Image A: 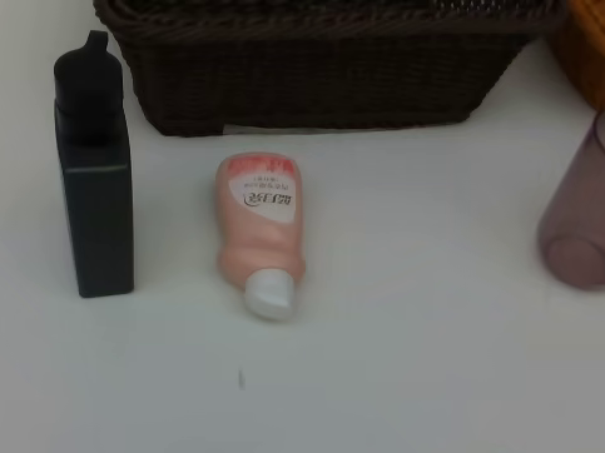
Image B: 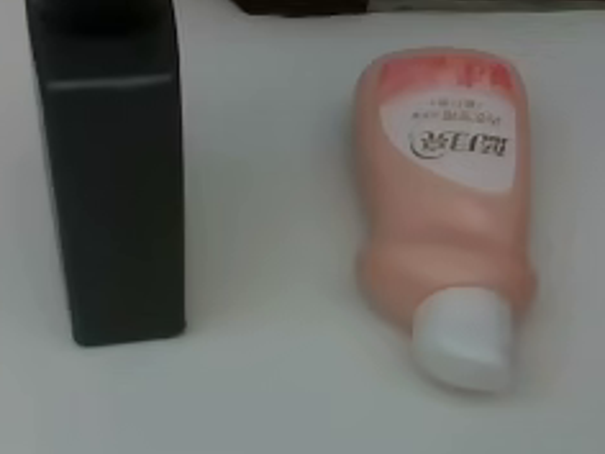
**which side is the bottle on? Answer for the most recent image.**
right

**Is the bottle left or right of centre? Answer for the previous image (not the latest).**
left

